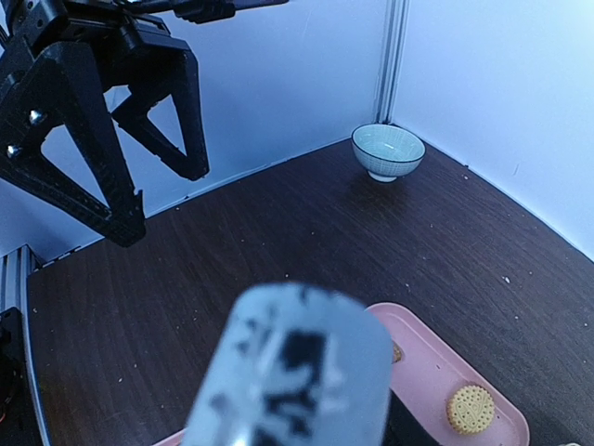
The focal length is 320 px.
Sorting the image centre and the pink tray located at (430, 373) by x ascending, which comes first, the centre or the object?
A) the centre
B) the object
A)
Suppose a sheet of paper hides the photo's right half. Would most of the pink tray located at (430, 373) be hidden?
A) yes
B) no
A)
